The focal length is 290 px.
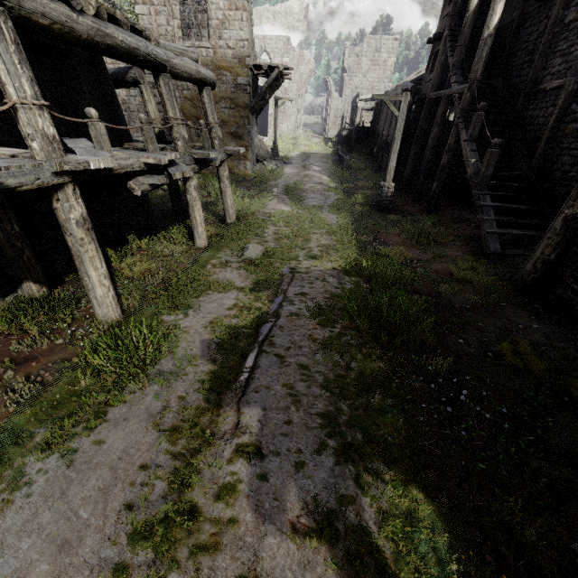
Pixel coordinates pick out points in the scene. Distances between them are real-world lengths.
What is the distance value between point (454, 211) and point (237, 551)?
1524 cm

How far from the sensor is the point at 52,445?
316cm

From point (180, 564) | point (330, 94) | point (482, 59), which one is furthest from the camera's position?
point (330, 94)

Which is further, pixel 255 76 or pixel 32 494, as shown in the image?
pixel 255 76

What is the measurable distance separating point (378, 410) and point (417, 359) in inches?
57.9

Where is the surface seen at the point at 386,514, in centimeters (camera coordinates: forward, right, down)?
(282, 95, 220)

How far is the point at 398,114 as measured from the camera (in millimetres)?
12438

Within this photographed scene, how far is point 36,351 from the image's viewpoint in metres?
4.88

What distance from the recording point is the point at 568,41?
31.8 feet

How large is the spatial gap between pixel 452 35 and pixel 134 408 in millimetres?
19844

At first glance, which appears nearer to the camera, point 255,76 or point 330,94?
point 255,76

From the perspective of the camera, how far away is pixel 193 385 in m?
4.10

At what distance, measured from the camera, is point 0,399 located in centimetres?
399

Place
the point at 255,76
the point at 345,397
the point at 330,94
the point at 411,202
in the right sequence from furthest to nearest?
the point at 330,94 > the point at 255,76 > the point at 411,202 > the point at 345,397

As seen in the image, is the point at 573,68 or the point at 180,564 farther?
the point at 573,68

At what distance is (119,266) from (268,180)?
13.1m

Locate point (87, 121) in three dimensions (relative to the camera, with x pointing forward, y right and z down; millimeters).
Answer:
(5215, -3642, -3023)

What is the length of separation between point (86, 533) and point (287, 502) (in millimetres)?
1793

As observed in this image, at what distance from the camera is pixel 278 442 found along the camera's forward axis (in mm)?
3393

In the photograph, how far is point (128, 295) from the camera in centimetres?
657

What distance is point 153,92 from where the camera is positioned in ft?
57.4

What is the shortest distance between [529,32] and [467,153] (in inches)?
232

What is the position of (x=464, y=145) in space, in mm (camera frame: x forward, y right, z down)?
(11273, 6852, -5584)
